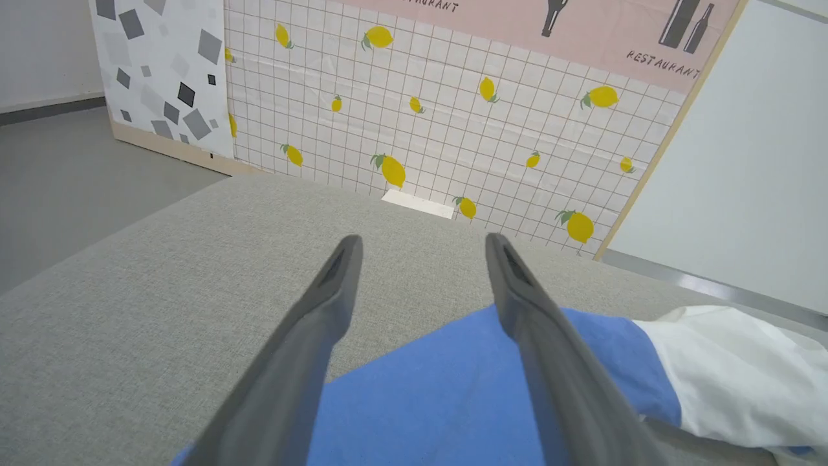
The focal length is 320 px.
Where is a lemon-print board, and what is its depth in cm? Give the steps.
Position in the image: (418, 98)
Edges: (237, 128), (667, 128)
Size in the image = 667 - 237 = 430 px
Actual size: about 126.8 cm
Depth = focal length * actual size / size in the image = 320 * 126.8 / 430 = 94.4 cm
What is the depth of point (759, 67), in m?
0.808
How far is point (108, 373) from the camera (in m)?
0.212
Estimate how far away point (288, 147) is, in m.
1.057
